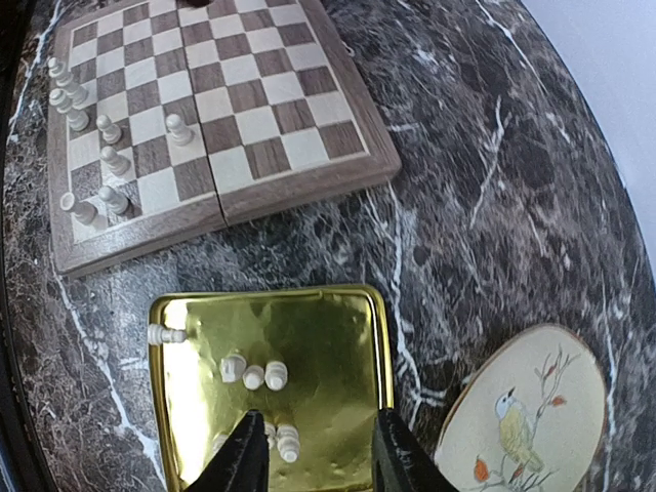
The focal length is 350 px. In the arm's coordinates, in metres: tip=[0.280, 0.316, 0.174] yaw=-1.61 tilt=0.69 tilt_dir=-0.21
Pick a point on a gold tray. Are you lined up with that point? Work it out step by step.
Gold tray: pixel (326, 332)
Where the gripper would land if lowered straight down: (291, 368)
Gap right in the image: about 0.026 m
Gap up in the image: about 0.026 m
Image right, in the arm's axes = (cos(yaw), sin(yaw)) = (cos(-1.61), sin(-1.61)) = (-0.039, -0.999)
Image up, in the arm's axes = (-sin(yaw), cos(yaw)) = (0.999, -0.039)
Move = gap right * image right + gap up * image up = 0.026 * (-0.039, -0.999) + 0.026 * (0.999, -0.039) = (0.025, -0.027) m
Target = tip + move = (0.280, 0.316) + (0.025, -0.027) = (0.305, 0.289) m
Length of the move = sqrt(0.025^2 + (-0.027)^2) = 0.037 m
Lined up (within 0.02 m)? 0.037 >= 0.02, so no
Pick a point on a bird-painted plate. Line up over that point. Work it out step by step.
Bird-painted plate: pixel (523, 431)
Where the gripper would land if lowered straight down: (291, 368)
Gap right in the image: about 0.203 m
Gap up in the image: about -0.074 m
Image right, in the arm's axes = (cos(yaw), sin(yaw)) = (cos(-1.61), sin(-1.61)) = (-0.039, -0.999)
Image up, in the arm's axes = (-sin(yaw), cos(yaw)) = (0.999, -0.039)
Move = gap right * image right + gap up * image up = 0.203 * (-0.039, -0.999) + (-0.074) * (0.999, -0.039) = (-0.082, -0.200) m
Target = tip + move = (0.280, 0.316) + (-0.082, -0.200) = (0.198, 0.116) m
Length of the move = sqrt((-0.082)^2 + (-0.200)^2) = 0.216 m
Lined up already (within 0.02 m)? 0.216 >= 0.02, so no
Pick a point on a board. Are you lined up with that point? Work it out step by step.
Board: pixel (258, 74)
Where the gripper would land if lowered straight down: (291, 368)
Gap right in the image: about -0.033 m
Gap up in the image: about 0.235 m
Image right, in the arm's axes = (cos(yaw), sin(yaw)) = (cos(-1.61), sin(-1.61)) = (-0.039, -0.999)
Image up, in the arm's axes = (-sin(yaw), cos(yaw)) = (0.999, -0.039)
Move = gap right * image right + gap up * image up = -0.033 * (-0.039, -0.999) + 0.235 * (0.999, -0.039) = (0.236, 0.024) m
Target = tip + move = (0.280, 0.316) + (0.236, 0.024) = (0.516, 0.340) m
Length of the move = sqrt(0.236^2 + 0.024^2) = 0.237 m
Lined up (within 0.02 m)? 0.237 >= 0.02, so no
